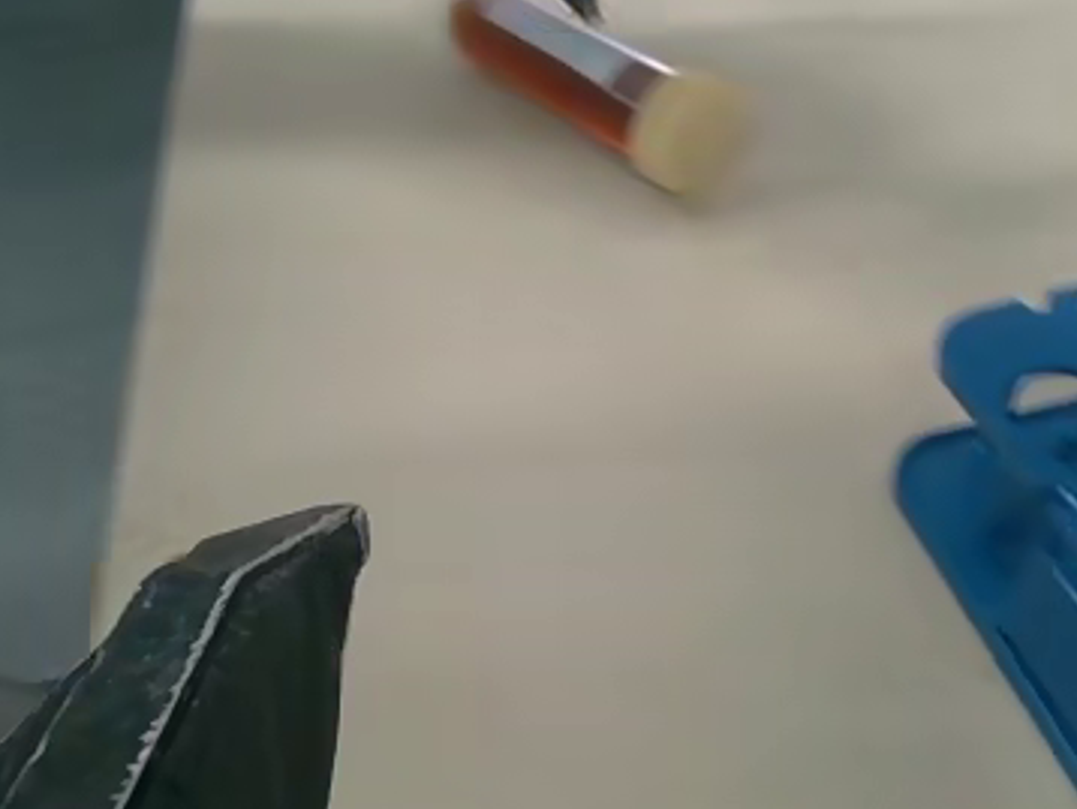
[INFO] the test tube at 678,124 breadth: 27 millimeters.
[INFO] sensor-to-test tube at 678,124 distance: 324 millimeters.
